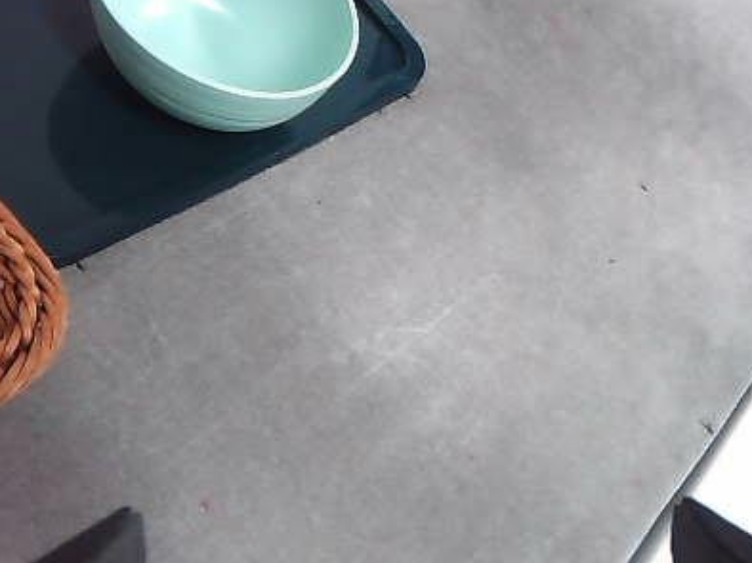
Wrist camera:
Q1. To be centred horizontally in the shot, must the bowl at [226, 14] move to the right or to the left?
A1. Right

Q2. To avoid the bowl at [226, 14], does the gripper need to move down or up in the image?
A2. Down

